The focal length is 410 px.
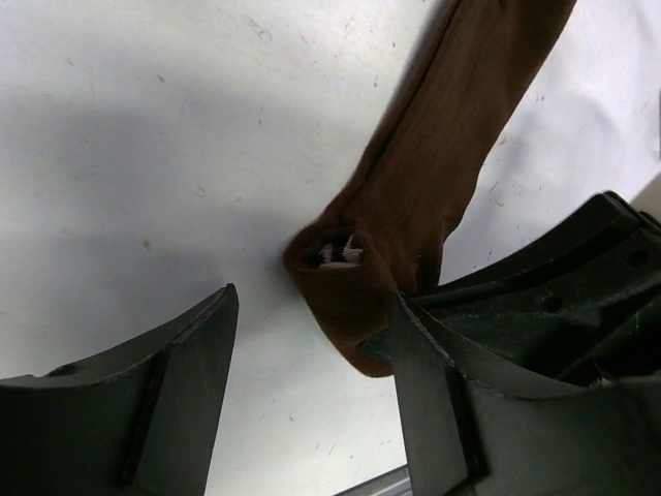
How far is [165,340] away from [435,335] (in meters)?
0.06

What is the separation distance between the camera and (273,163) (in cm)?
14.9

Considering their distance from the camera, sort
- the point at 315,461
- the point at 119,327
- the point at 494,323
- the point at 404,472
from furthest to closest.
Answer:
the point at 404,472 → the point at 315,461 → the point at 494,323 → the point at 119,327

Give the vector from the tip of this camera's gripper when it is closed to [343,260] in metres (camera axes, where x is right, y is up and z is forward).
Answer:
(0.012, 0.013, 0.020)

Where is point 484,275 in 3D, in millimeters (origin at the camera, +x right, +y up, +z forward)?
(70, -11, 181)

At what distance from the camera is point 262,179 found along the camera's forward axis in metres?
0.15

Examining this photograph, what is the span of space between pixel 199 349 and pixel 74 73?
0.08m

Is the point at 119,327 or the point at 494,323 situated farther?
the point at 494,323

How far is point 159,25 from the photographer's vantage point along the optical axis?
0.363 feet

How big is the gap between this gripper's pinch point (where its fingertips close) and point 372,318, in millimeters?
36

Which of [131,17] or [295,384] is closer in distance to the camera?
[131,17]

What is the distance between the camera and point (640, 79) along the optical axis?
320mm

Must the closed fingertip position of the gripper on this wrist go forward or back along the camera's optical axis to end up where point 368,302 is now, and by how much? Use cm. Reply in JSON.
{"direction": "forward", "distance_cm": 2.1}

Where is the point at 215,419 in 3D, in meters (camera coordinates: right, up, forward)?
(-0.034, -0.051, 0.121)

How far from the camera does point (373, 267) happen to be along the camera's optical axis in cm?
16.5

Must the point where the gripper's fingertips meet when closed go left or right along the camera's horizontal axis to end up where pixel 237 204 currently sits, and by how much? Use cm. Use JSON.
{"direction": "left", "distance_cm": 2.7}

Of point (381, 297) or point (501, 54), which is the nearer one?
point (381, 297)

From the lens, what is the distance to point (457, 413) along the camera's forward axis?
0.229ft

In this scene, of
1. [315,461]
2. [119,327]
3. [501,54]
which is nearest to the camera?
[119,327]

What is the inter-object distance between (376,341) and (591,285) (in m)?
0.09

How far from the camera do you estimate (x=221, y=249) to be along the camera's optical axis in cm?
14.9

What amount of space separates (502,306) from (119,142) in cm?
15.0

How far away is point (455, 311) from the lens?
171 mm

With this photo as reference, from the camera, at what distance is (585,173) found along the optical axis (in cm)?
32.2

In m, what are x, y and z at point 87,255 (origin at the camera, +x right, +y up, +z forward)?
(-0.073, -0.002, 0.121)

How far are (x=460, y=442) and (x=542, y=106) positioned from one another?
0.24m
